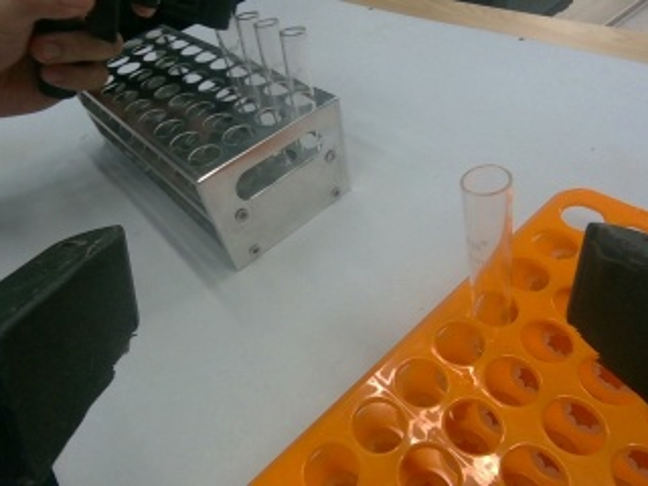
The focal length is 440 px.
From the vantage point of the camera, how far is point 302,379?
0.732 ft

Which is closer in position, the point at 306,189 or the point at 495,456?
the point at 495,456

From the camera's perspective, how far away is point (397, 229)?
28.3 cm

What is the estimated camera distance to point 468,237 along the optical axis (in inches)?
5.77

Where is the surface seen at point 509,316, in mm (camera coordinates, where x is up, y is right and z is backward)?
(-29, 73, -175)

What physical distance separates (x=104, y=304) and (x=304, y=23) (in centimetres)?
54.6

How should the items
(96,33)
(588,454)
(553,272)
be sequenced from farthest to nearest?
(96,33) > (553,272) > (588,454)

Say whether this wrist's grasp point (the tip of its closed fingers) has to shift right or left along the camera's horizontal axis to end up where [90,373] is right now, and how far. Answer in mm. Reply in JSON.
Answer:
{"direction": "left", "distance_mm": 47}

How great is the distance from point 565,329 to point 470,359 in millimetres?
37

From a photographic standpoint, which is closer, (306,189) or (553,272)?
(553,272)

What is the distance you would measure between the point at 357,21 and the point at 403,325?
1.389ft

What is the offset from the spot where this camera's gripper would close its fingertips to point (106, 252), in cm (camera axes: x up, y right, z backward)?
(0.5, -4.7, 3.4)

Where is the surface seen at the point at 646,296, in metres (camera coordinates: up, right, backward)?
(-0.009, 0.051, -0.070)

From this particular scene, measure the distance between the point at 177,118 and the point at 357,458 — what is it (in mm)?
224

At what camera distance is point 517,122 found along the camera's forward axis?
339 mm

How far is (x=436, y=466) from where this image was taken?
5.67 inches

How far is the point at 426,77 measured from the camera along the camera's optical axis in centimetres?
40.8

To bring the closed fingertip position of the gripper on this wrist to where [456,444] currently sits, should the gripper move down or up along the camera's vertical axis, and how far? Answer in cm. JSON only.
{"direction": "down", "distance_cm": 6.1}

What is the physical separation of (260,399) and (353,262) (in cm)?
9.8

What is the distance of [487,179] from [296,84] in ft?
0.533

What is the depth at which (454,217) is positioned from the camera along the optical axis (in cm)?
28.2

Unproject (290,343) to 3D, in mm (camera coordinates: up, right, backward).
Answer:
(-54, -18, -238)

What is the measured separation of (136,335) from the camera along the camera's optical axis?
0.846ft

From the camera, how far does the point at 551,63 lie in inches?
15.28

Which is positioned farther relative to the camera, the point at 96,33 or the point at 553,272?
the point at 96,33

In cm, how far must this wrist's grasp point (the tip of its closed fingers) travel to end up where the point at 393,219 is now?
18.2

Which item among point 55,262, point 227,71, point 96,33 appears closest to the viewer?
point 55,262
